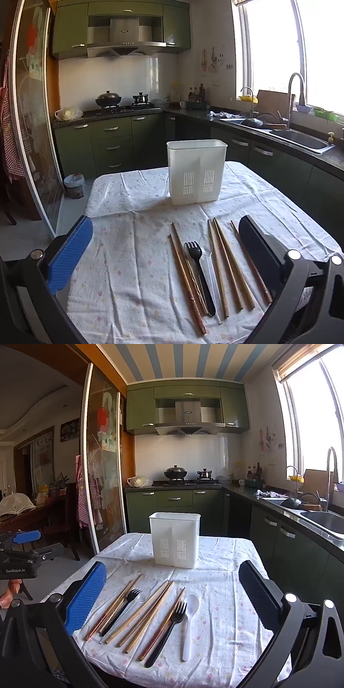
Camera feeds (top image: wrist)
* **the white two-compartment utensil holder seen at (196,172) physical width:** 14 centimetres
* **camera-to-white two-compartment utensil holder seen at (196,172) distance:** 43 centimetres
